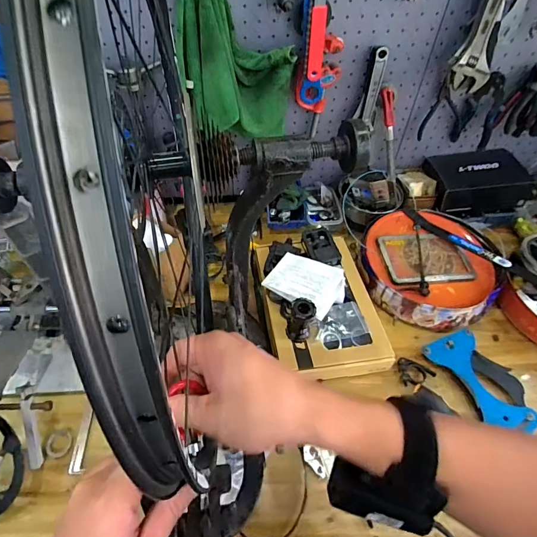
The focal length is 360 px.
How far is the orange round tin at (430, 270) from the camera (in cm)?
83.7
